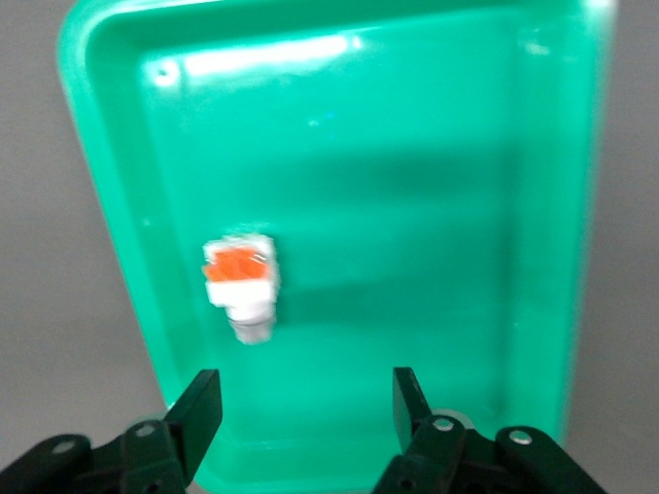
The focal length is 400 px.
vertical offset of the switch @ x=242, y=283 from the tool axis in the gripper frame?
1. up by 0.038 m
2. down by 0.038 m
1
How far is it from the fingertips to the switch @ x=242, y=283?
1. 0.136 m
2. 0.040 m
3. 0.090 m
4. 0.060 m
3
